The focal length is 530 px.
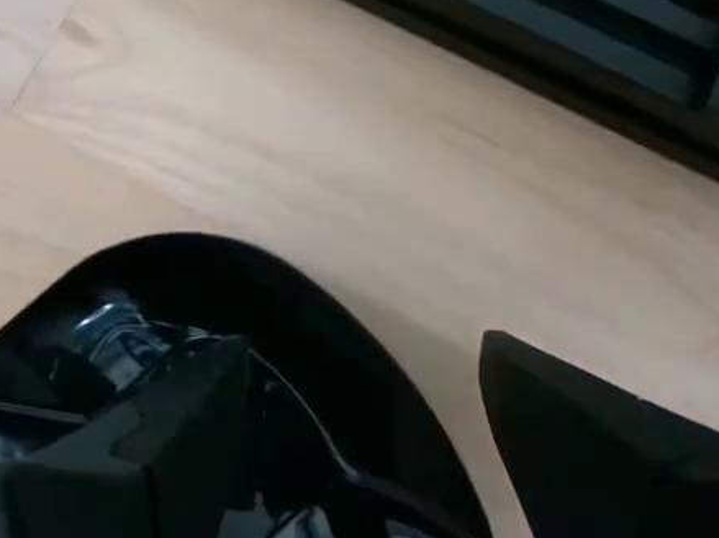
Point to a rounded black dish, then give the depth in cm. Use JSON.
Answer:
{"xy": [310, 329], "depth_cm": 11.8}

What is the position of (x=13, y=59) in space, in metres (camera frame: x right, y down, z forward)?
(-0.088, -0.054, 0.127)

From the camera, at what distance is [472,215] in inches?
5.05

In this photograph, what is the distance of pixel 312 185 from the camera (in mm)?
127

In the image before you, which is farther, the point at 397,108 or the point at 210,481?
the point at 397,108

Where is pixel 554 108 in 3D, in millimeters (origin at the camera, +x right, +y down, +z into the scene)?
(47, -39, 133)

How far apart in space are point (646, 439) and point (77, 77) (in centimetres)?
13.9

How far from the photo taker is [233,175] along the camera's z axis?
0.13 meters

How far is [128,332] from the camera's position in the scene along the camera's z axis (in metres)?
0.11

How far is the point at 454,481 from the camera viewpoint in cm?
11.9

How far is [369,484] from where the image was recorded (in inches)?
4.49

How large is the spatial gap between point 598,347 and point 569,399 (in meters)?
0.06

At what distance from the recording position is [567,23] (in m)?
0.12

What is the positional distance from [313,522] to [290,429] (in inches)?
0.78

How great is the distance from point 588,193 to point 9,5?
15.4cm

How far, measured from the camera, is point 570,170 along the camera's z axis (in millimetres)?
131

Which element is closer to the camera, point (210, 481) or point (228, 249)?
point (210, 481)
